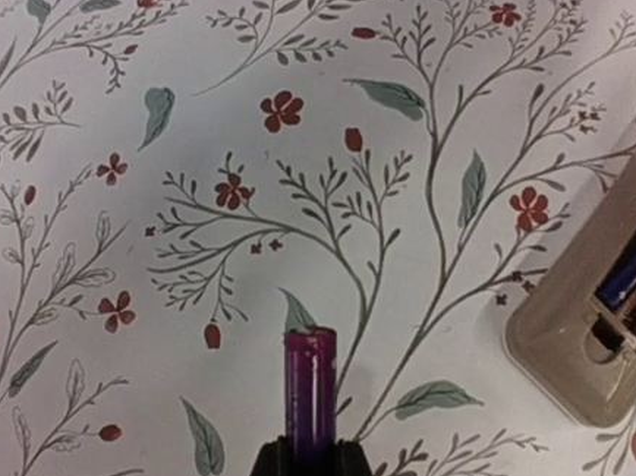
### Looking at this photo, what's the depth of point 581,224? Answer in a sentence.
Point 581,224 has a depth from the camera of 6.3 inches.

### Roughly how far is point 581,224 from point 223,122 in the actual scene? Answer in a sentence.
In the real scene, point 581,224 and point 223,122 are separated by 5.3 inches, point to point.

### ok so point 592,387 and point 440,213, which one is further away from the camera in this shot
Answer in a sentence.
Comparing how far point 592,387 and point 440,213 are from the camera, the farther is point 440,213.

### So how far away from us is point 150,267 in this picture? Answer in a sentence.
Judging by eye, point 150,267 is 6.5 inches from the camera.

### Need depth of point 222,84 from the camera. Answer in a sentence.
Relative to the camera, point 222,84 sits at a depth of 7.3 inches.

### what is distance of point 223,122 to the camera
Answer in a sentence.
Looking through the camera, point 223,122 is about 7.1 inches away.

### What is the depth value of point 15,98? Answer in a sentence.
The distance from the camera to point 15,98 is 7.6 inches.

